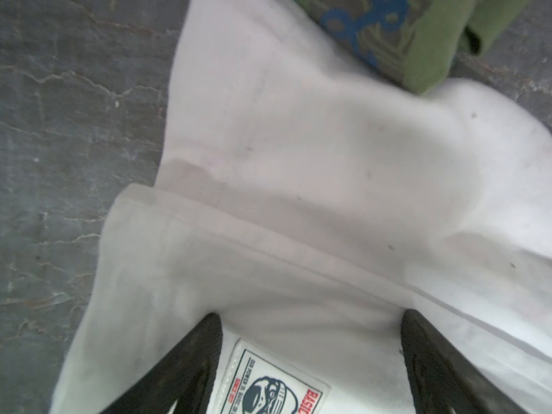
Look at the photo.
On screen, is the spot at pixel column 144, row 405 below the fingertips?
Yes.
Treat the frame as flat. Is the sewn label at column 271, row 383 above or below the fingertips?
In the frame, the sewn label at column 271, row 383 is below the fingertips.
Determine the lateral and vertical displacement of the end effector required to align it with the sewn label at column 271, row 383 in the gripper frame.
Lining the jaws up with the sewn label at column 271, row 383 requires a translation of 16 millimetres to the left and 21 millimetres down.
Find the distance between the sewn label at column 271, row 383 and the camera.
The sewn label at column 271, row 383 lies at roughly 98 millimetres from the camera.
